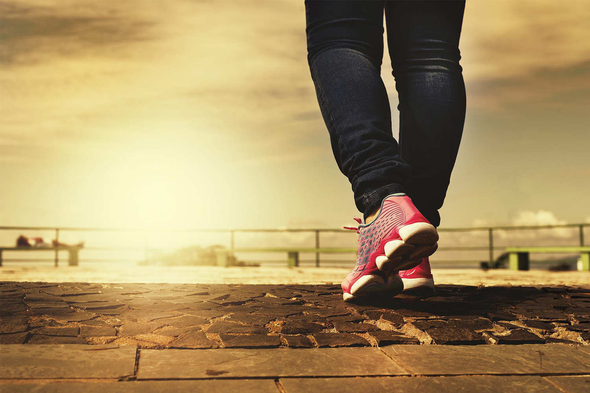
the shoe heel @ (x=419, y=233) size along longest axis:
0.07m.
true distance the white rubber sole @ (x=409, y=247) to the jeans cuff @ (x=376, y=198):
0.14m.
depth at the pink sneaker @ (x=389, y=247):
1.34m.
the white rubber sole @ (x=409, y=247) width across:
0.07m.
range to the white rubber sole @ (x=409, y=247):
1.34m.
